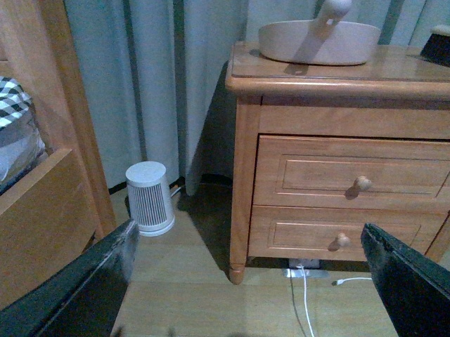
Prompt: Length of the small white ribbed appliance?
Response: About 22.5 cm.

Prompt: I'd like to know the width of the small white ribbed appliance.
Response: Something like 12.4 cm.

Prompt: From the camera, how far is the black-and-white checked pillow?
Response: Estimated at 36.9 cm.

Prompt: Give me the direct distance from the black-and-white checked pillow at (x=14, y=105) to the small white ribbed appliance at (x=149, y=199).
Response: ~45.4 cm

